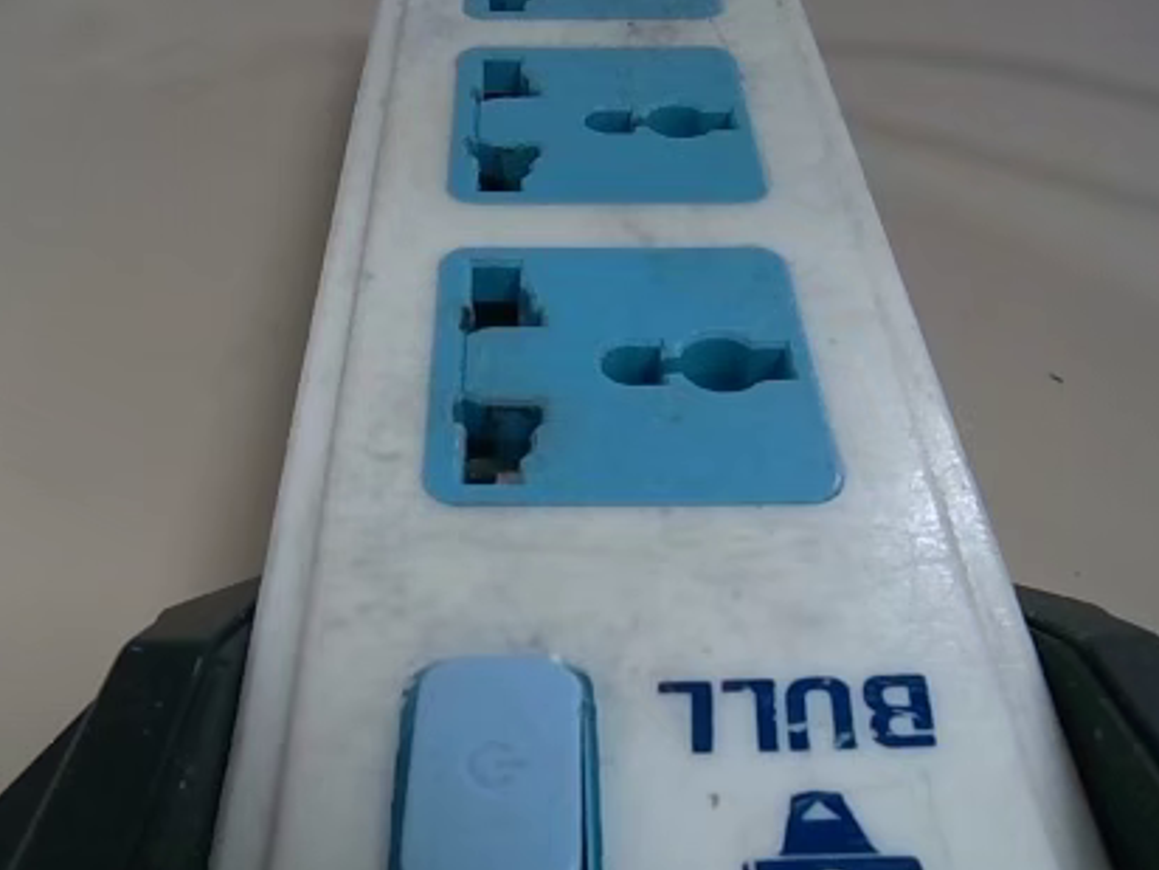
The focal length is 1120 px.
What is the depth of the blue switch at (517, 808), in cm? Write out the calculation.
Physical size ≈ 1.2 cm
Opposite edges: (395, 808), (594, 808)
Size in pixels = 594 − 395 = 199 px
Depth = focal length × physical size / size in pixels = 1120 × 1.2 / 199 = 6.8 cm
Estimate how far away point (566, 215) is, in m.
0.11
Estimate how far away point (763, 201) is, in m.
0.11
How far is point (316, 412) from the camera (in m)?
0.09
